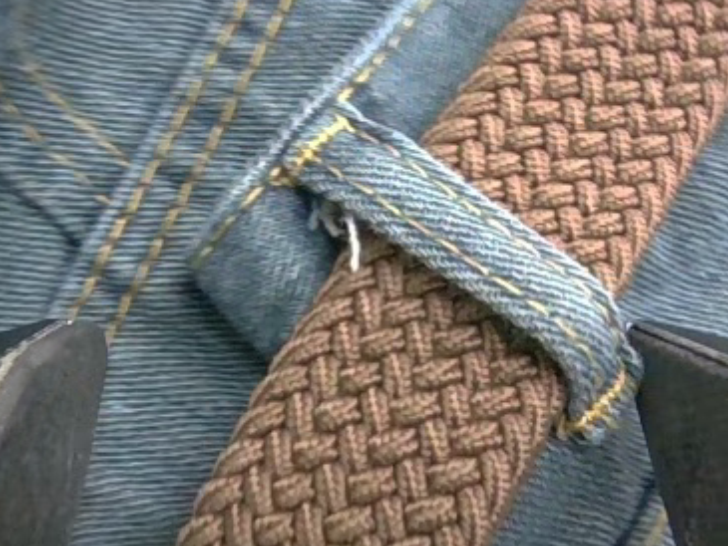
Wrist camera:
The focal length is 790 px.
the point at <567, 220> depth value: 0.098 meters
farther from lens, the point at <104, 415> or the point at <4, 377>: the point at <104, 415>
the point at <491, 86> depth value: 0.104 meters
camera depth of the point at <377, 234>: 0.095 meters
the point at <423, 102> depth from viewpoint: 0.112 meters
